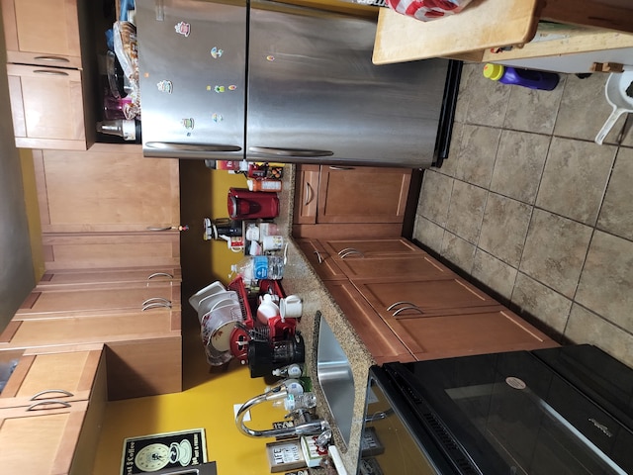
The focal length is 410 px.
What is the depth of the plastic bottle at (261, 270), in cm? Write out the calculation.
Opposite edges: (231, 270), (284, 267)
Actual size ≈ 23.2 cm
Size in the image = √((284 − 231)² + (270 − 267)²) = 53 px
Distance from the camera = focal length × actual size / size in the image = 410 × 23.2 / 53 = 179.5 cm
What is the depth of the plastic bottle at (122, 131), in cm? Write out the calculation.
Opposite edges: (96, 130), (141, 130)
Actual size ≈ 17.5 cm
Size in the image = 141 − 96 = 45 px
Distance from the camera = focal length × actual size / size in the image = 410 × 17.5 / 45 = 159.4 cm
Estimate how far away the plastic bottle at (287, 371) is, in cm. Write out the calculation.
Opposite edges: (272, 372), (303, 371)
Actual size ≈ 11.0 cm
Size in the image = √((303 − 272)² + (372 − 371)²) = 31 px
Distance from the camera = focal length × actual size / size in the image = 410 × 11.0 / 31 = 145.5 cm
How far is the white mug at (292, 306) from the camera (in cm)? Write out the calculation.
Opposite edges: (291, 294), (291, 318)
Actual size ≈ 8.6 cm
Size in the image = 318 − 294 = 24 px
Distance from the camera = focal length × actual size / size in the image = 410 × 8.6 / 24 = 146.9 cm
